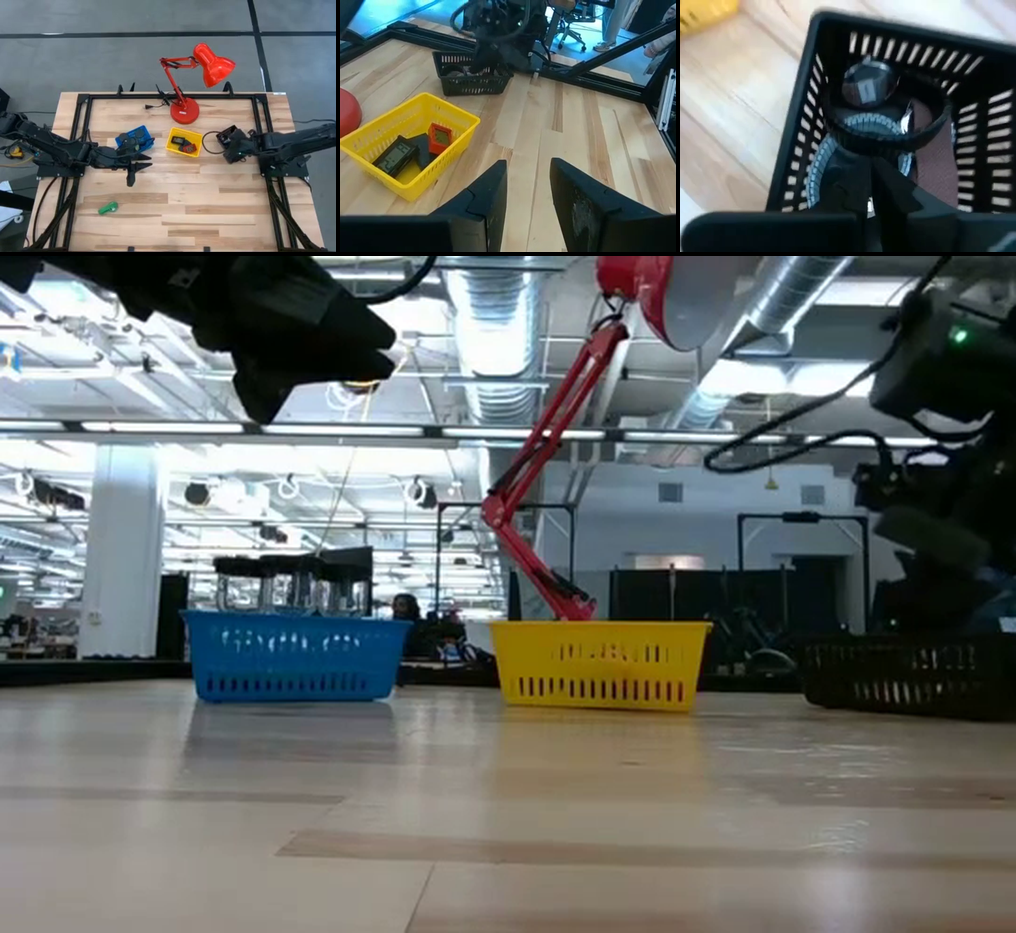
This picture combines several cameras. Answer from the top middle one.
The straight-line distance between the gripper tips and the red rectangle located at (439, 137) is 0.267 m.
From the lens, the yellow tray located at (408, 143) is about 0.321 m away.
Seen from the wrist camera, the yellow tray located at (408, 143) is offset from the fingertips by 0.156 m to the left.
